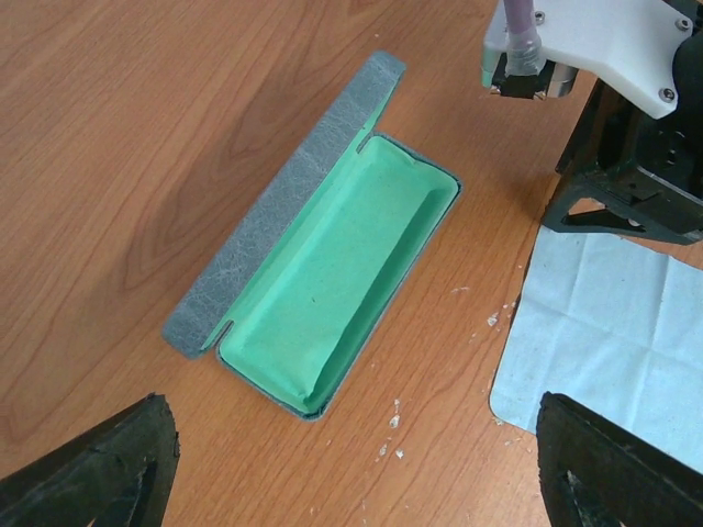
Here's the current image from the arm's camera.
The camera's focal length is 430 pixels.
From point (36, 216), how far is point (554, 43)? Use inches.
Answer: 11.0 inches
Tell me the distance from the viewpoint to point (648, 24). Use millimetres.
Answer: 165 millimetres
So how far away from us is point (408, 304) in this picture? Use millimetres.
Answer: 252 millimetres
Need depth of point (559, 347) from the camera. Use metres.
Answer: 0.251 metres
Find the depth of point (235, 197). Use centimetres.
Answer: 26.1 centimetres
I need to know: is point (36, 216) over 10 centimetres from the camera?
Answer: yep
